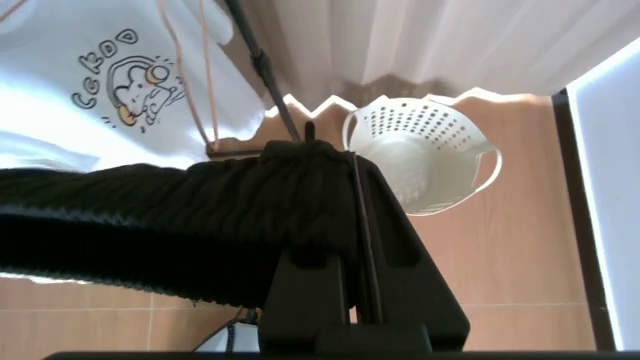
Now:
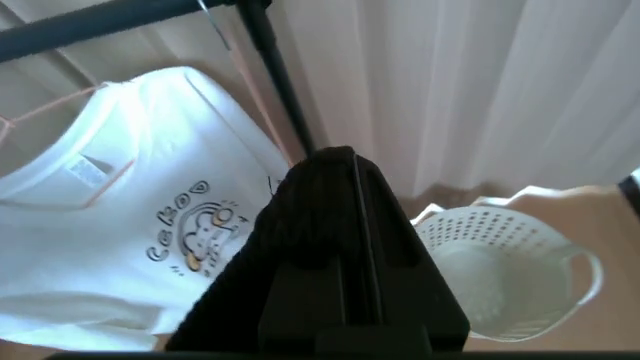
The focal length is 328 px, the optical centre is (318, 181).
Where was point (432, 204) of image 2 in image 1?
[383, 96]
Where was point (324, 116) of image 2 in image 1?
out of view
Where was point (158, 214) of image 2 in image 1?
[80, 59]
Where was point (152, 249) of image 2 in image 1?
[77, 95]
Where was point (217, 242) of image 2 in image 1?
[154, 101]
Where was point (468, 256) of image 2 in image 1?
[404, 146]
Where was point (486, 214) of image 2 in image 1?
[425, 108]
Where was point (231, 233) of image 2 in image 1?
[170, 94]
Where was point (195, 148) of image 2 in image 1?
out of view
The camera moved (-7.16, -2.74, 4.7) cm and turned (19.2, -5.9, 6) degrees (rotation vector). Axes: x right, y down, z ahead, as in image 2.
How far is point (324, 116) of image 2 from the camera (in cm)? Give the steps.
In image 1: out of view, so can't triangulate
Depth by eye ≈ 71.8 cm
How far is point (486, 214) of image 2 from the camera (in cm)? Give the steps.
In image 1: (425, 108)
Lens distortion: small
With the camera's turn undone = (425, 108) rotated by (-19.2, 5.9, -6) degrees = (458, 206)
Disparity in x = 458 - 486 = -28 px
Pixels from centre = 458 - 318 = 140 px
Depth = (focal length · move right - pixels from centre · move ahead) / disparity = (328 · (-7.16) - 140 · 4.7) / (-28) = (-2348.48 - 658) / (-28) = -3006.48 / (-28) = 107.4 cm
